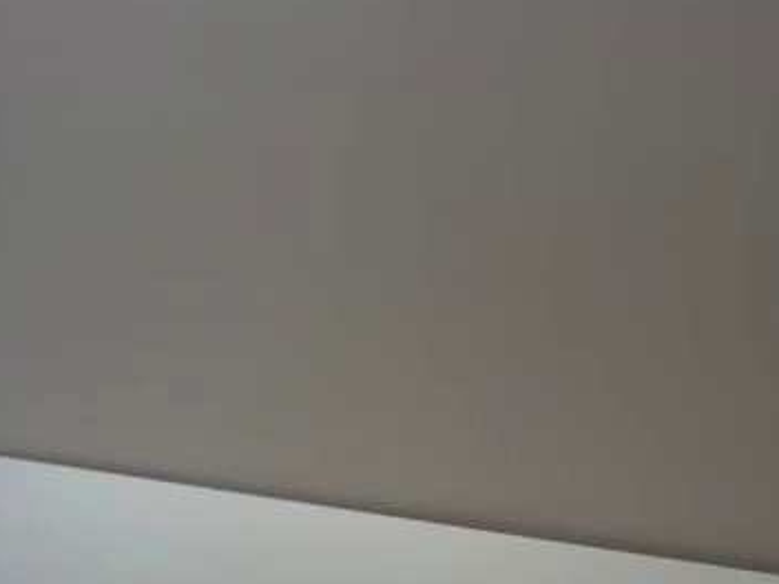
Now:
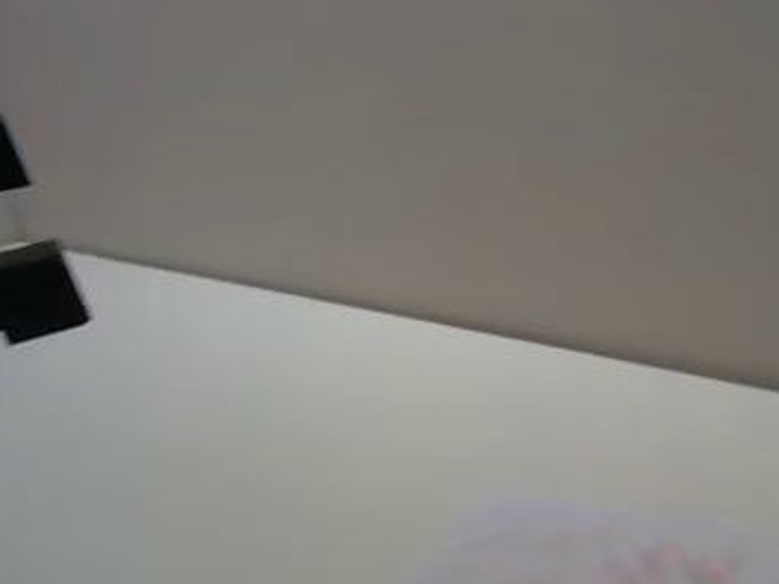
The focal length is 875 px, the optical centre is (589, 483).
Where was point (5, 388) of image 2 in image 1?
out of view
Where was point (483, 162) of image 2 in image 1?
[279, 350]
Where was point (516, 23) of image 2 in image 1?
[306, 237]
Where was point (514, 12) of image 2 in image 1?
[304, 228]
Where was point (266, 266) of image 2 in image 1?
[58, 441]
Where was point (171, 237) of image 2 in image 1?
out of view
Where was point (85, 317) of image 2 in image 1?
out of view
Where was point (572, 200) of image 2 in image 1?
[362, 382]
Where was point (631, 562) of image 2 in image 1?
out of view
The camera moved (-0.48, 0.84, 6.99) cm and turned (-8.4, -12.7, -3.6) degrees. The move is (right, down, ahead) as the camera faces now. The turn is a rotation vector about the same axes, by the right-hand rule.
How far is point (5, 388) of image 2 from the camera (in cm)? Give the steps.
In image 1: out of view, so can't triangulate
Depth by eye ~ 53.7 cm
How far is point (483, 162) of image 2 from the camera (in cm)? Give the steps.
In image 1: (279, 350)
Lens distortion: small
With the camera's turn undone = (279, 350) rotated by (8.4, 12.7, 3.6) degrees = (491, 212)
Disparity in y = 212 - 162 = 50 px
Pixels from centre = 212 - 483 = -271 px
Depth = (focal length * move down - pixels from centre * move ahead) / disparity = (875 * 0.84 - (-271) * 6.99) / 50 = (735 - (-1894.29)) / 50 = 2629.29 / 50 = 52.6 cm
